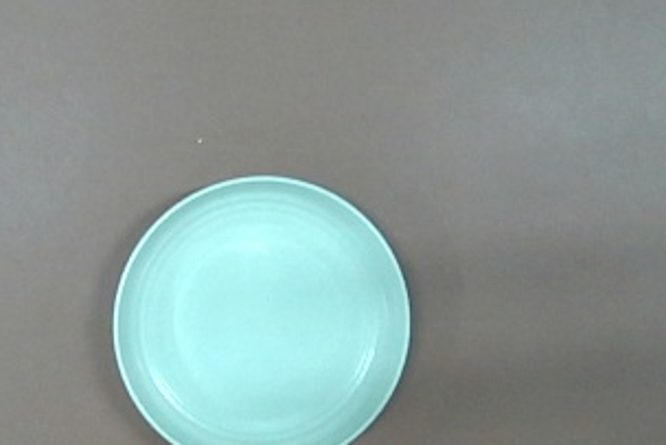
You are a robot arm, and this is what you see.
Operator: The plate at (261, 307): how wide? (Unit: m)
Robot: 0.185m
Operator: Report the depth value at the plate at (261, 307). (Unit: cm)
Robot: 54.1cm
